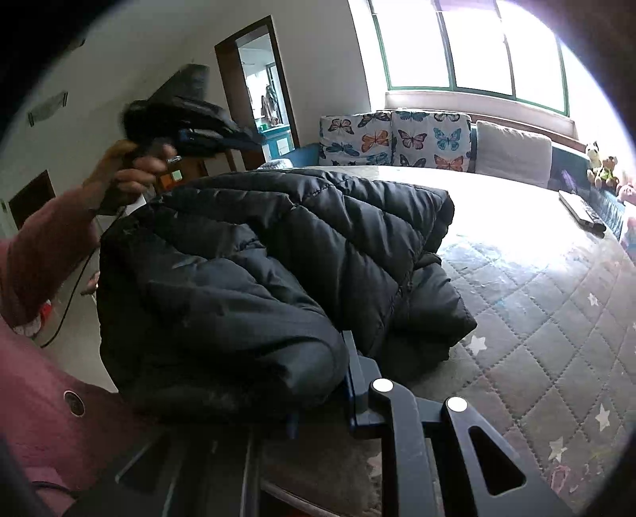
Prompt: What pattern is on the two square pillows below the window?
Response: Colourful butterflies on white

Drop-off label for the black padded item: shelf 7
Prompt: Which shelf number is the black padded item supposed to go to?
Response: It should go to shelf 7.

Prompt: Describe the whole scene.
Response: A person in a pink sleeve holds a dark handheld device with a cord over a bundled, black padded item, with gripper jaws at the bottom of the view. Behind it is a large quilted surface with a remote, pillows and soft toys around it. A bright window and an open doorway are in the background.

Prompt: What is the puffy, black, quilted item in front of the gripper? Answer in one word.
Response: Jacket

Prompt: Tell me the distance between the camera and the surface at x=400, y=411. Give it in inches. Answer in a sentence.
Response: The scene depth at the surface at x=400, y=411 is 2.4 inches.

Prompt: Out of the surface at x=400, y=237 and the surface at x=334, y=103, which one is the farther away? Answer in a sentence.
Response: Given the surface at x=400, y=237 and the surface at x=334, y=103, the farther one from the lens is the surface at x=334, y=103.

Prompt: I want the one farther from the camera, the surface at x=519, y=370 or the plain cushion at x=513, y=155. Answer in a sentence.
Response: For the surface at x=519, y=370 versus the plain cushion at x=513, y=155, the deeper object is the plain cushion at x=513, y=155.

